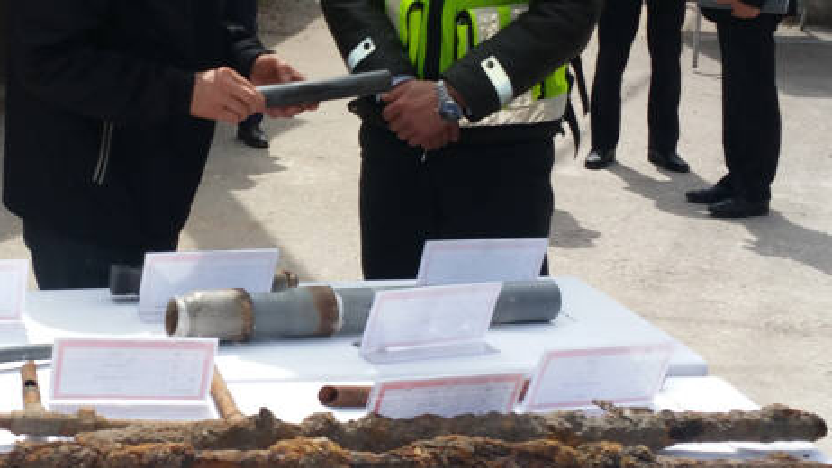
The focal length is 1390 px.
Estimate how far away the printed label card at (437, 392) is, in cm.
192.3
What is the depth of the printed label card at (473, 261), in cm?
247.9
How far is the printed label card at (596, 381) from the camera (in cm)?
202.9
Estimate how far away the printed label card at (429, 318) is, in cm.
217.8
